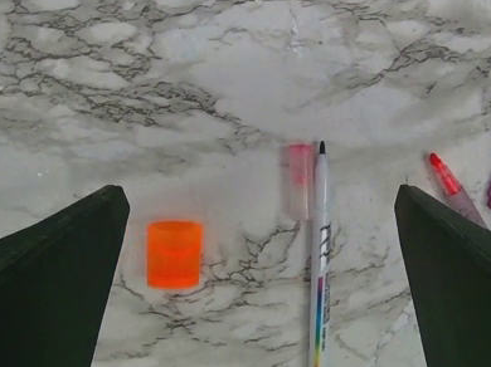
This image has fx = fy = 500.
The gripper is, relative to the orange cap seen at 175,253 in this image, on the right.
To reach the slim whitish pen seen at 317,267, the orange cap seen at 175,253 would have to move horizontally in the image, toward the right.
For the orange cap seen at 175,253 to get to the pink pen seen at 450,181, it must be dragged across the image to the right.
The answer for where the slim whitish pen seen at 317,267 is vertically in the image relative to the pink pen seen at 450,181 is down.
